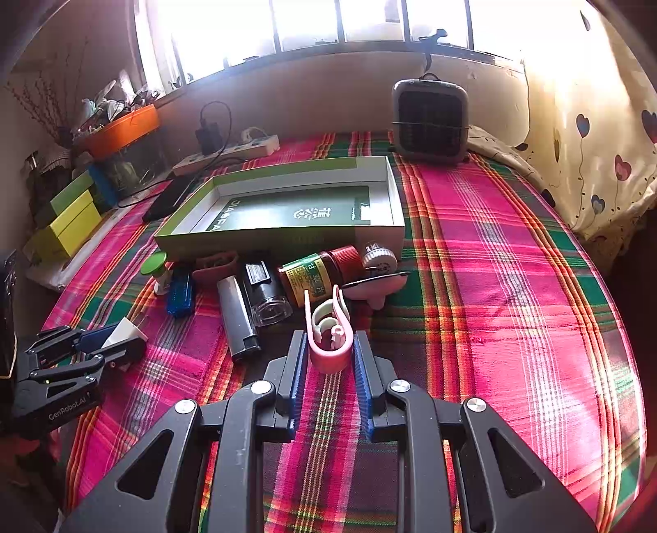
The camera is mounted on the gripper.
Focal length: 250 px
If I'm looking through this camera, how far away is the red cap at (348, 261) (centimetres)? 17.2 cm
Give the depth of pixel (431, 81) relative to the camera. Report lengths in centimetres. 26.2 cm
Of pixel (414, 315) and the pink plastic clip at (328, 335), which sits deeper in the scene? pixel (414, 315)
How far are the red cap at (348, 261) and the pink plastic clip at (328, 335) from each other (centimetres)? 6.4 cm
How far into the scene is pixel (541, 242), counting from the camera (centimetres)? 19.6 cm
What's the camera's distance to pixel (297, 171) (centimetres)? 30.4 cm
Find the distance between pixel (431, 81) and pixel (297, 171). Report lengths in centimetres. 24.4 cm
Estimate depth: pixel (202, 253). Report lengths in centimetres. 22.3 cm
